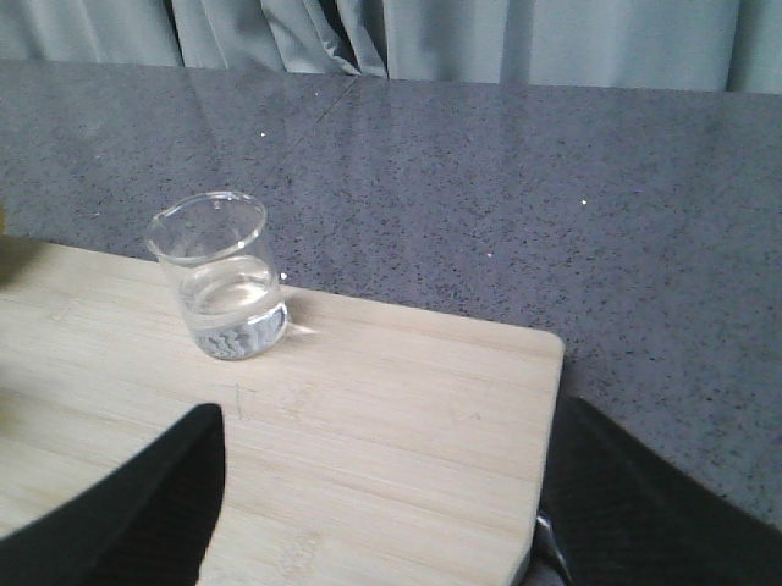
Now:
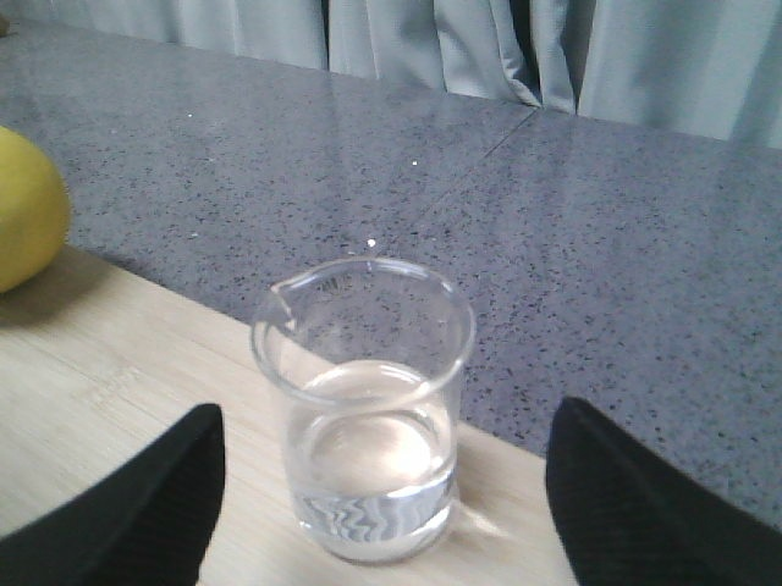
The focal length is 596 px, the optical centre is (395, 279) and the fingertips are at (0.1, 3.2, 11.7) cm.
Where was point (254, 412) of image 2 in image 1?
[164, 306]
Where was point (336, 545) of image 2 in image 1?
[222, 354]
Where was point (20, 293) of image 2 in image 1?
out of view
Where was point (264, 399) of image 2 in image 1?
[169, 298]
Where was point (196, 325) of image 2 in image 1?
[114, 267]
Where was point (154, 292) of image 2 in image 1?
[78, 253]
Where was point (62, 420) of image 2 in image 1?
[36, 333]
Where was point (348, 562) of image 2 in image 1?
[229, 360]
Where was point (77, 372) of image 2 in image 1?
[37, 307]
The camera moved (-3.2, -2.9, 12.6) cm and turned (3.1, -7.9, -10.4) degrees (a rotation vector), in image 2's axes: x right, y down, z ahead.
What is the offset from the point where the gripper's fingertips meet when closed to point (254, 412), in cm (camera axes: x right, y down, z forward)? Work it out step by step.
Match in image 1: (164, 306)
Lens distortion: small
With the camera's turn undone = (164, 306) rotated by (-3.1, 7.9, 10.4) degrees = (250, 303)
Shift in y = 303 - 412 = -109 px
Pixels from centre = 303 - 279 = 24 px
Depth = (focal length * move down - pixels from centre * move ahead) / shift = (596 * (-2.9) - 24 * 12.6) / (-109) = (-1728.4 - 302.4) / (-109) = -2030.8 / (-109) = 18.6 cm
Right of the camera = (x - centre x) * depth / focal length = (254 - 395) * 18.6 / 596 = -4.4 cm
Down from the camera = (y - centre y) * depth / focal length = (412 - 279) * 18.6 / 596 = 4.2 cm
Offset = (right, down, depth) - fingertips = (-4.4, 4.2, 18.6) - (0.1, 3.2, 11.7) = (-4.5, 1.0, 6.9) cm
Between the fingers? no
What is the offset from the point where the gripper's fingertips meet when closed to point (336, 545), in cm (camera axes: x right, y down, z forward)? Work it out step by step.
Match in image 1: (222, 354)
Lens distortion: small
With the camera's turn undone = (222, 354) rotated by (-3.1, 7.9, 10.4) degrees = (294, 360)
Shift in y = 360 - 545 = -185 px
Pixels from centre = 360 - 279 = 81 px
Depth = (focal length * move down - pixels from centre * move ahead) / shift = (596 * (-2.9) - 81 * 12.6) / (-185) = (-1728.4 - 1020.6) / (-185) = -2749 / (-185) = 14.9 cm
Right of the camera = (x - centre x) * depth / focal length = (336 - 395) * 14.9 / 596 = -1.5 cm
Down from the camera = (y - centre y) * depth / focal length = (545 - 279) * 14.9 / 596 = 6.7 cm
Offset = (right, down, depth) - fingertips = (-1.5, 6.7, 14.9) - (0.1, 3.2, 11.7) = (-1.6, 3.5, 3.2) cm
Between the fingers? no
